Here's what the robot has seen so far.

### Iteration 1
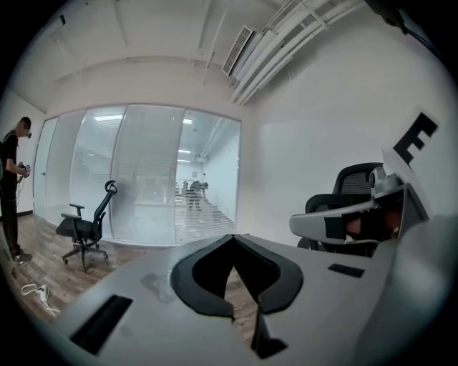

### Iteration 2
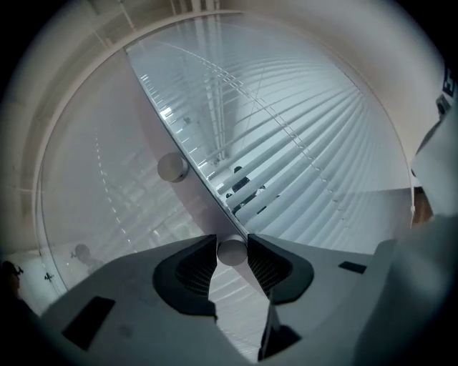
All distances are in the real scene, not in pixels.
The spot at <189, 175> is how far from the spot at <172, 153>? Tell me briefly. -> Around 0.03 metres, point to point.
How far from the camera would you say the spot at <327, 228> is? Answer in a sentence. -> The spot at <327, 228> sits about 0.13 metres away.
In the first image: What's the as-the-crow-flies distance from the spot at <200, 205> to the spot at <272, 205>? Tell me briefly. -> Just about 1.15 metres.
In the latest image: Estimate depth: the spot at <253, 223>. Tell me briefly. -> Estimated at 0.13 metres.
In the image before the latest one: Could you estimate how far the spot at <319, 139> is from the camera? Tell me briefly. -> 0.93 metres from the camera.
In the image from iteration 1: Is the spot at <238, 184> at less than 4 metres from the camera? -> Yes
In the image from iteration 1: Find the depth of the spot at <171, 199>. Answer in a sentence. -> It's 1.57 metres away.
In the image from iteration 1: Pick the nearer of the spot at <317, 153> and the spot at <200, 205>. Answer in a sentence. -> The spot at <317, 153> is closer.
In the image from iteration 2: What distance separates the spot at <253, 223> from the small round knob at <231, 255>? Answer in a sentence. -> It comes to 0.05 metres.
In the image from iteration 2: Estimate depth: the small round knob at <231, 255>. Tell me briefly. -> Somewhere near 0.10 metres.
